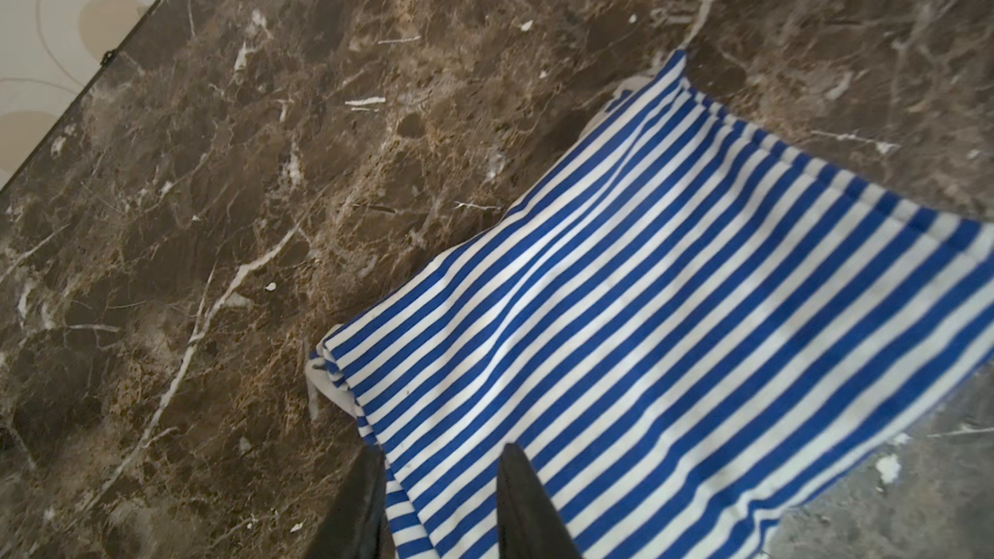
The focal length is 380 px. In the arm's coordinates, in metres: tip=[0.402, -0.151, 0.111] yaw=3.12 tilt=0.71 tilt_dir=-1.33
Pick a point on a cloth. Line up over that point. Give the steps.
Cloth: at (710, 313)
Where the gripper would land: (480, 404)
Gap right in the picture ~ 0.095 m
Gap up in the picture ~ 0.035 m
Picture right, in the arm's axes = (cos(yaw), sin(yaw)) = (cos(3.12), sin(3.12)) = (-1.000, 0.022)
Picture up, in the arm's axes = (-sin(yaw), cos(yaw)) = (-0.022, -1.000)
Move = gap right * picture right + gap up * picture up = 0.095 * (-1.000, 0.022) + 0.035 * (-0.022, -1.000) = (-0.096, -0.033) m
Target = tip + move = (0.402, -0.151) + (-0.096, -0.033) = (0.306, -0.184) m
Distance to move = sqrt((-0.096)**2 + (-0.033)**2) = 0.102 m
Lined up already (within 0.02 m)? 0.102 >= 0.02, so no
